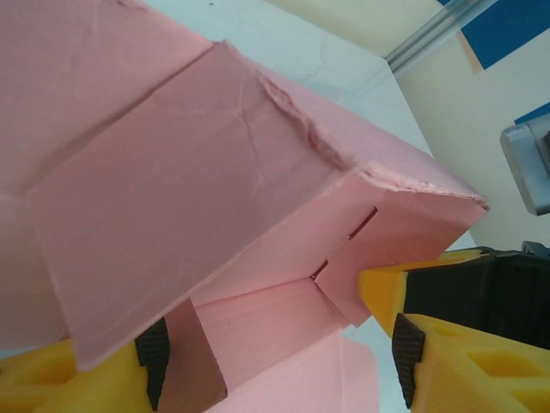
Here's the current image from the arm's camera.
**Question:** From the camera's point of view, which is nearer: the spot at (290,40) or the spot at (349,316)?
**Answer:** In this photo, of the spot at (290,40) and the spot at (349,316), the one closer to the camera is the spot at (349,316).

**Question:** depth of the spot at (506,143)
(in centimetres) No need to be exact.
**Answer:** From the viewpoint of this photo, the spot at (506,143) is 15 centimetres away.

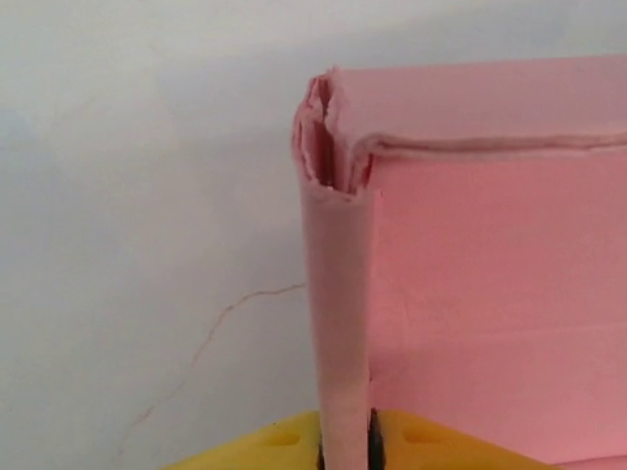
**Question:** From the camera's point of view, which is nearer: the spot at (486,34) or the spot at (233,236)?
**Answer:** In this photo, of the spot at (486,34) and the spot at (233,236), the one closer to the camera is the spot at (233,236).

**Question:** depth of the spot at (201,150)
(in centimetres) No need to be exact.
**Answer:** From the viewpoint of this photo, the spot at (201,150) is 25 centimetres away.

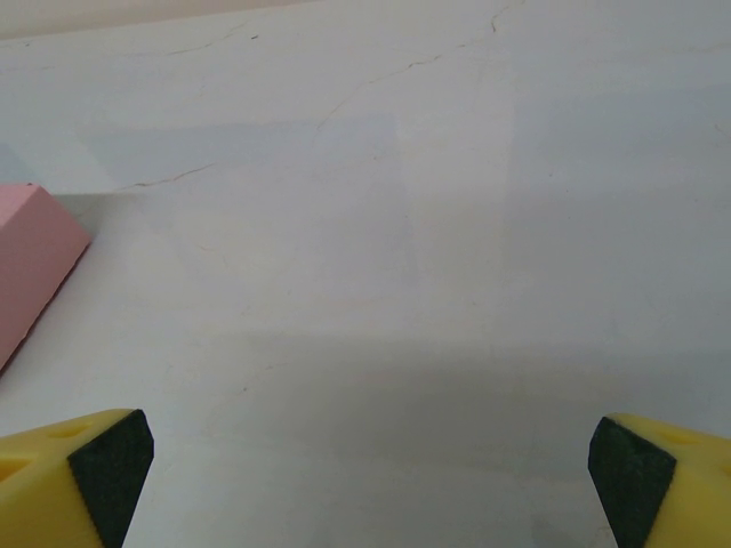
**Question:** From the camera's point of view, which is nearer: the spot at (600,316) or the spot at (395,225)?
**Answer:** In this photo, of the spot at (600,316) and the spot at (395,225), the one closer to the camera is the spot at (600,316).

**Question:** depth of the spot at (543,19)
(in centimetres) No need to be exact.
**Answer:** From the viewpoint of this photo, the spot at (543,19) is 30 centimetres away.

